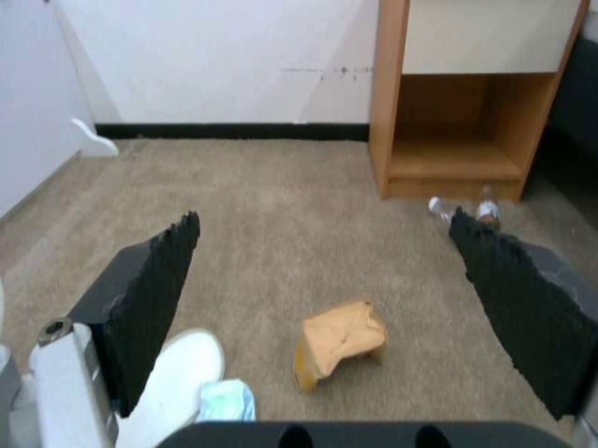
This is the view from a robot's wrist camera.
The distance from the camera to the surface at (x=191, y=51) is 1.071m.
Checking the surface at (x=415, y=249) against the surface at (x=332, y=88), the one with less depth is the surface at (x=415, y=249).
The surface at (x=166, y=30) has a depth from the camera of 1.043m.
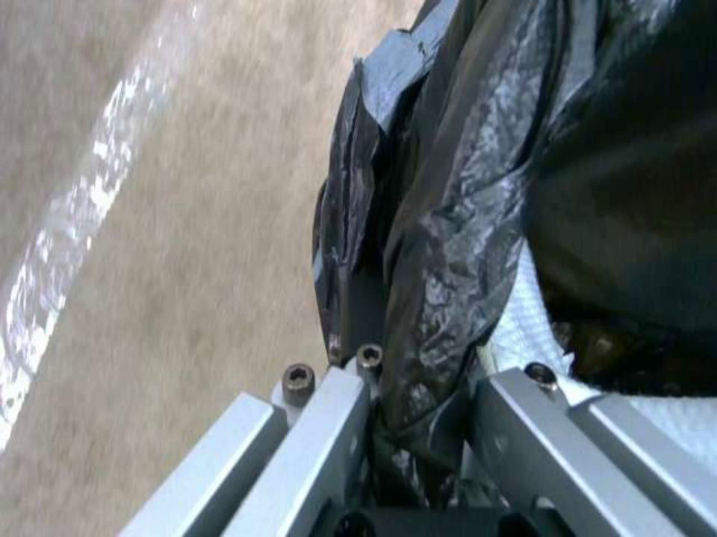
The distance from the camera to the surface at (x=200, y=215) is 0.404m.
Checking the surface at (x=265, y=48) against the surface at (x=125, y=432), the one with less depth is the surface at (x=125, y=432).
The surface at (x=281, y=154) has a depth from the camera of 0.453m.
